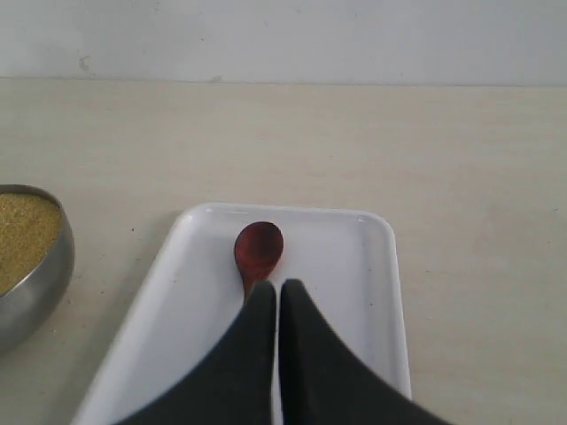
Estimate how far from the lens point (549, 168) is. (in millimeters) 484 mm
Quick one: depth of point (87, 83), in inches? 28.0 in
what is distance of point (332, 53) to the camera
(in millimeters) 661 mm
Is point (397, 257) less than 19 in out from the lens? yes
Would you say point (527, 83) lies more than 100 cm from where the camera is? no
